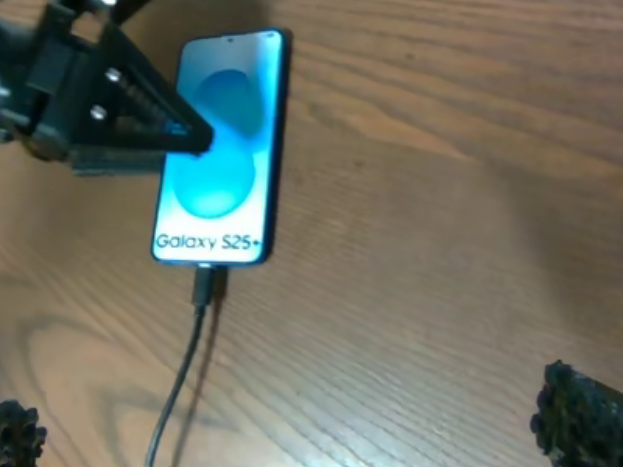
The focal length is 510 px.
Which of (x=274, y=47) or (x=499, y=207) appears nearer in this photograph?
(x=499, y=207)

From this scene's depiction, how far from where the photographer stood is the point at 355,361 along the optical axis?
0.257 meters

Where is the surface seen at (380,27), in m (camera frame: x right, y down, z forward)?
(0.040, -0.122, 0.307)

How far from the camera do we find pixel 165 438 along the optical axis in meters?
0.292

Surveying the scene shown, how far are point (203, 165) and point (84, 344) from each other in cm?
15.3

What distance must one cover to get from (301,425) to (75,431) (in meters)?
0.172

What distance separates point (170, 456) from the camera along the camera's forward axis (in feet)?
0.944

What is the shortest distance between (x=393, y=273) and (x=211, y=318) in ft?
0.374

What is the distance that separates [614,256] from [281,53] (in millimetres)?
217

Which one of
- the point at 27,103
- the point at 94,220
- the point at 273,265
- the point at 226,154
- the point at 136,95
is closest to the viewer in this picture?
the point at 27,103

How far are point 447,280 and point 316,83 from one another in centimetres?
14.7

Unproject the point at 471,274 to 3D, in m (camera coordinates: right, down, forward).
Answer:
(0.075, 0.020, 0.246)

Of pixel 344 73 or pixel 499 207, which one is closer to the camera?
pixel 499 207

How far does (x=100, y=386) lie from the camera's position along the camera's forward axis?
0.325m

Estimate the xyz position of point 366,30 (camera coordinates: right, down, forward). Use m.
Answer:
(0.033, -0.122, 0.310)

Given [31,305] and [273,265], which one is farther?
[31,305]

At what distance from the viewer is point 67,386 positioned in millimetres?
339

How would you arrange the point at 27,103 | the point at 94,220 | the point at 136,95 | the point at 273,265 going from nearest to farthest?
1. the point at 27,103
2. the point at 136,95
3. the point at 273,265
4. the point at 94,220

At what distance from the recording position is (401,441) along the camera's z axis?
23.8cm

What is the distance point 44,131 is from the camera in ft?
0.762

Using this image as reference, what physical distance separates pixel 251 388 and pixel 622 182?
20.5cm

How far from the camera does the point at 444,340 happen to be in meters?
0.243

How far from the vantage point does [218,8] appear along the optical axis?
1.223 feet
